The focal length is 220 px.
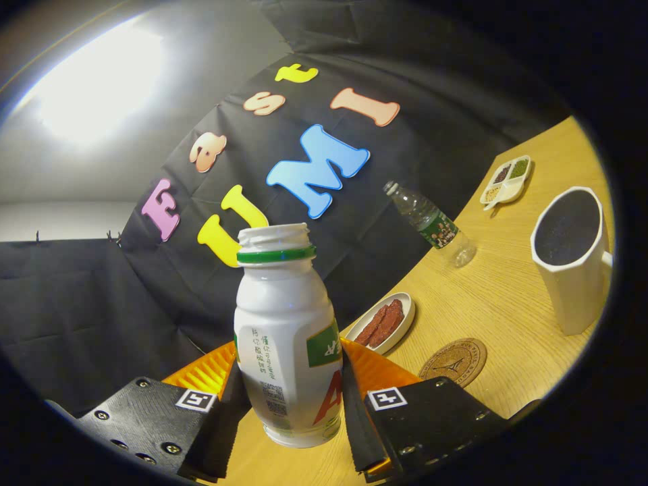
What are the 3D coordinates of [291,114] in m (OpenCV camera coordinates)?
(-0.122, -0.651, 0.811)

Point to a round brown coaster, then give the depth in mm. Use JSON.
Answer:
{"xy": [453, 360], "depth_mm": 162}

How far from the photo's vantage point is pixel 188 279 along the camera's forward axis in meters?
0.895

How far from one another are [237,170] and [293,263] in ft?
3.052

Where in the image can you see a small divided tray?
(506,180)

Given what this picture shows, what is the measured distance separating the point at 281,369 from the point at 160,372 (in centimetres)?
98.5

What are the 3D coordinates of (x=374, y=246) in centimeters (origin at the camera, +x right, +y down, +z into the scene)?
(17.5, 1.4, 75.3)

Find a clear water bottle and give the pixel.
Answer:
(430, 224)

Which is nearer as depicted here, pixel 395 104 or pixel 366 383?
pixel 366 383

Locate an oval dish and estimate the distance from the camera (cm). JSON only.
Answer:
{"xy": [383, 322], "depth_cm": 34.9}

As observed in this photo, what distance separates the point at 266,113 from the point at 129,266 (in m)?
1.201

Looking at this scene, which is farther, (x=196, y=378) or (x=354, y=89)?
(x=354, y=89)

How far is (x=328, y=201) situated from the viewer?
0.786m

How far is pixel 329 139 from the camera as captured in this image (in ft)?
2.561

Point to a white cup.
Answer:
(571, 260)

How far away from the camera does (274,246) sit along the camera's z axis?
92 mm

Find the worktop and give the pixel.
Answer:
(505,297)

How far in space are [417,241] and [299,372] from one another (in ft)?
2.389

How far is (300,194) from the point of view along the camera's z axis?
2.647 feet

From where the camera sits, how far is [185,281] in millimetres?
896

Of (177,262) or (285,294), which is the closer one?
(285,294)

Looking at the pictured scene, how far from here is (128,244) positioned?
0.965 metres

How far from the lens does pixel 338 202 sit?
77.8 centimetres
